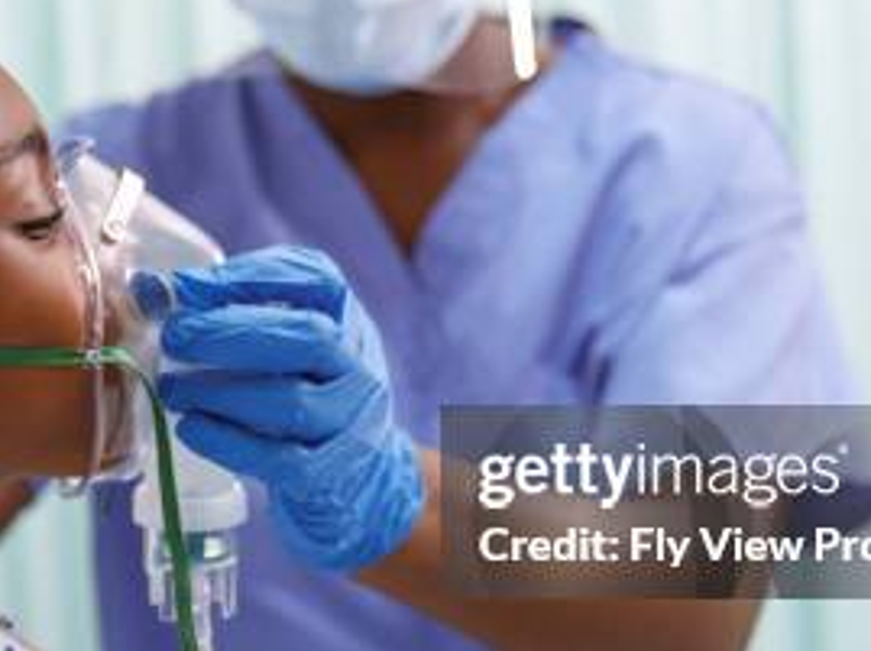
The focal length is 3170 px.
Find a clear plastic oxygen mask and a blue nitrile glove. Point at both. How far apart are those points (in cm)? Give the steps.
Clear plastic oxygen mask: at (137, 322), depth ≈ 134.8 cm
Blue nitrile glove: at (293, 403), depth ≈ 135.2 cm
Difference in the image plane ≈ 7.5 cm
Depth difference = 135.2 - 134.8 = 0.4 cm
Straight-line distance = sqrt(difference in the image plane^2 + depth difference^2) = sqrt(7.5^2 + 0.4^2) = 7.5 cm
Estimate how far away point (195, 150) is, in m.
1.693
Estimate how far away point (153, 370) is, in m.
1.346
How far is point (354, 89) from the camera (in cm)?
165.8
